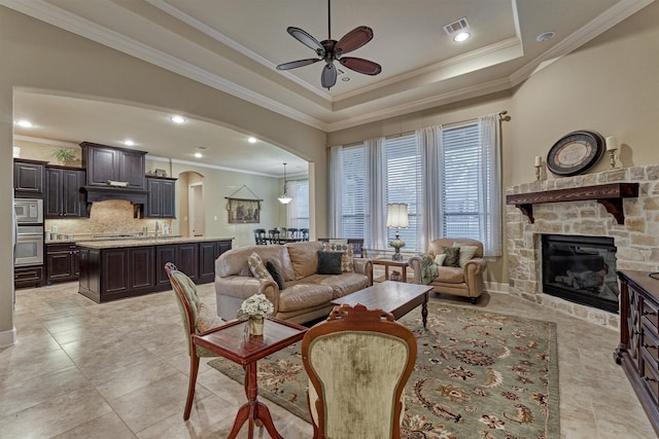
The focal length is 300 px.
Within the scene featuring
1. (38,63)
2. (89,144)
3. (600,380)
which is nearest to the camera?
(600,380)

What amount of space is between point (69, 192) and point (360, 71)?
7026mm

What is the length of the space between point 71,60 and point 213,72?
60.9 inches

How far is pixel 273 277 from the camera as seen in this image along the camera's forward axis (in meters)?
3.51

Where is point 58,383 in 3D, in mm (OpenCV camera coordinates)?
(-2122, 1288, 2359)

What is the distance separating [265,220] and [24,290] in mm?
6837

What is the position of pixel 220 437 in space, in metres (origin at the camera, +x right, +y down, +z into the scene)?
(-0.63, 1.27, 1.75)

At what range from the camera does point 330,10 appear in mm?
3281

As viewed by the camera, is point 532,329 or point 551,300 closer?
point 532,329

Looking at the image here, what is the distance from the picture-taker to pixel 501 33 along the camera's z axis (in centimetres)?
383

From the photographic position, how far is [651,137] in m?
3.12

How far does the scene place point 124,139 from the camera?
6770 mm

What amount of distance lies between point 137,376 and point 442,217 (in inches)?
185

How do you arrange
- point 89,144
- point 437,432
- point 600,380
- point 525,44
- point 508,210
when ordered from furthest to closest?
point 89,144, point 508,210, point 525,44, point 600,380, point 437,432

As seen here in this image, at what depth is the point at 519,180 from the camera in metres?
4.56

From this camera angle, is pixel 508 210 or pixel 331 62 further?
pixel 508 210

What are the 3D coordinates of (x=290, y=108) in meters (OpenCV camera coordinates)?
(-0.71, -2.04, 5.53)

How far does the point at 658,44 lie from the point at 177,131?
719 cm

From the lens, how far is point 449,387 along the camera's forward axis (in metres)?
2.23

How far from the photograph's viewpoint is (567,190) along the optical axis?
3.64 meters

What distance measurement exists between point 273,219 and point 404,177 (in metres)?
7.25

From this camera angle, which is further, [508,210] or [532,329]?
[508,210]

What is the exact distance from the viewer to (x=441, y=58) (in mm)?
4418
